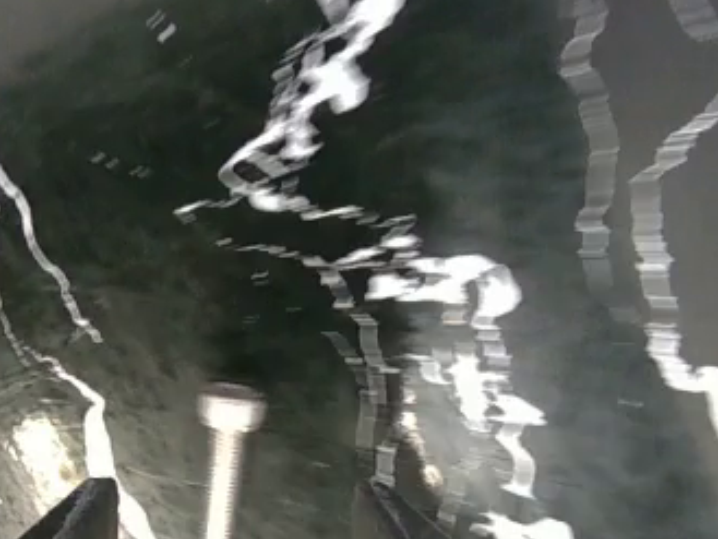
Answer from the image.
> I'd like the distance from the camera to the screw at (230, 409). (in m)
0.194
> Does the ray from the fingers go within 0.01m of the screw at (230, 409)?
nope
